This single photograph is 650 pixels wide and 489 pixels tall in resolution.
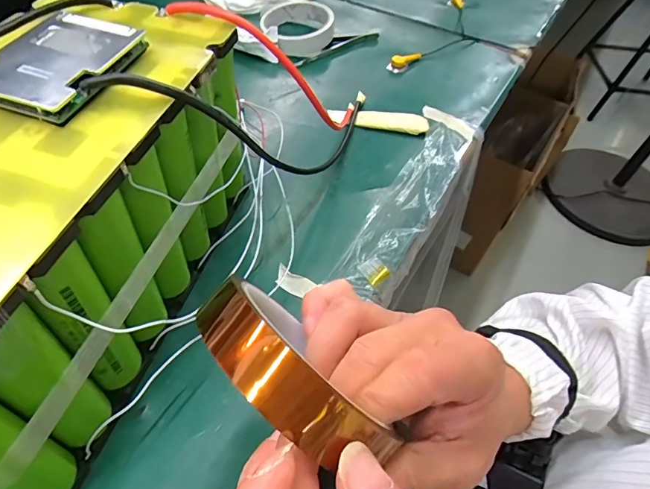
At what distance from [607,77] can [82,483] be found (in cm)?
221.3

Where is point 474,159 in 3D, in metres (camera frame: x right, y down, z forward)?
(0.152, -0.086, 0.464)

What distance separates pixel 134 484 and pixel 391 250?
0.234 m

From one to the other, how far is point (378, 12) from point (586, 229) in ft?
3.622

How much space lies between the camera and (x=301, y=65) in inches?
19.97

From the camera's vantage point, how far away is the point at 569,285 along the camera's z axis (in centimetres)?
134.9

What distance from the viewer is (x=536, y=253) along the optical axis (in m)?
1.393

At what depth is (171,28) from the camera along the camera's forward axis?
26.9 cm

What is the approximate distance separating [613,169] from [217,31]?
1567 millimetres

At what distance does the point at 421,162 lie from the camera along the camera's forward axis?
429 millimetres

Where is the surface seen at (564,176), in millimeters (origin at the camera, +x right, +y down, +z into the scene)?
(758, -217, 1468)

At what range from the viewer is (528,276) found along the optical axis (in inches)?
53.76

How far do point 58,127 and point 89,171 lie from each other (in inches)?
1.45

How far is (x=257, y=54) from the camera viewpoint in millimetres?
508

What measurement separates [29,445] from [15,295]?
80 mm

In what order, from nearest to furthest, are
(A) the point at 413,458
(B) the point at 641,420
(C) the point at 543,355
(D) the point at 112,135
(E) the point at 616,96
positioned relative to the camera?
(A) the point at 413,458 < (D) the point at 112,135 < (C) the point at 543,355 < (B) the point at 641,420 < (E) the point at 616,96

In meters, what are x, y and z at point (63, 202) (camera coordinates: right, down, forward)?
(-0.111, -0.018, 0.181)

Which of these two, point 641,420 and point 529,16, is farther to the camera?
point 529,16

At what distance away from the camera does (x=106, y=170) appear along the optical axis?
0.195 metres

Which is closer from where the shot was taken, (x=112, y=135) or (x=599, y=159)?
(x=112, y=135)

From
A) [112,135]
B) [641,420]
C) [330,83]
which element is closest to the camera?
[112,135]

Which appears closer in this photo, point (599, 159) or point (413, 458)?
point (413, 458)

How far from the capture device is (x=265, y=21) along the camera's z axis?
0.537m
